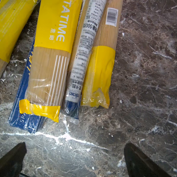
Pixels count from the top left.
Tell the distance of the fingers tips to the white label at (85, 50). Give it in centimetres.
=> Approx. 16.5 cm
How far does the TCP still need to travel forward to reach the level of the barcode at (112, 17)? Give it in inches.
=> Approx. 8.0 in
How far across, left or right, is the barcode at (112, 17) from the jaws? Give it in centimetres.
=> Right by 8.6 cm
